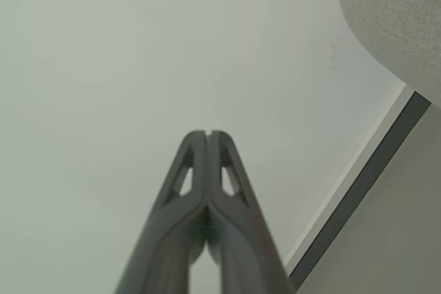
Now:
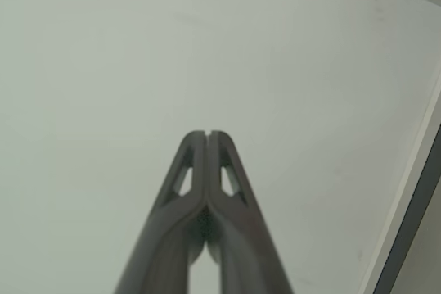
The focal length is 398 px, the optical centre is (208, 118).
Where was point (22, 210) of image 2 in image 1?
out of view
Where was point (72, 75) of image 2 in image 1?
[26, 36]
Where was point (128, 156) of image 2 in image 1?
[61, 132]
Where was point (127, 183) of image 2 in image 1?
[53, 159]
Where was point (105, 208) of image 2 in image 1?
[23, 179]
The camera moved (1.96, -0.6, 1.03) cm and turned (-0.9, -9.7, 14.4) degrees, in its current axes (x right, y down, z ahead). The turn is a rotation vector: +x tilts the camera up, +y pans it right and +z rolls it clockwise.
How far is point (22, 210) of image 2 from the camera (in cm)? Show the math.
Match in image 1: out of view, so can't triangulate
Depth by eye ≈ 70.9 cm
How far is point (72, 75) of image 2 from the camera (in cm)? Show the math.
Match in image 1: (26, 36)
Lens distortion: small
With the camera's turn undone = (26, 36) rotated by (0.9, 9.7, -14.4) degrees = (87, 72)
Shift in x = 87 - 72 = 15 px
Pixels from centre = 87 - 208 = -121 px
Depth = (focal length × move right - pixels from centre × move ahead) / shift = (398 × 1.96 - (-121) × 1.03) / 15 = (780.08 - (-124.63)) / 15 = 904.71 / 15 = 60.3 cm
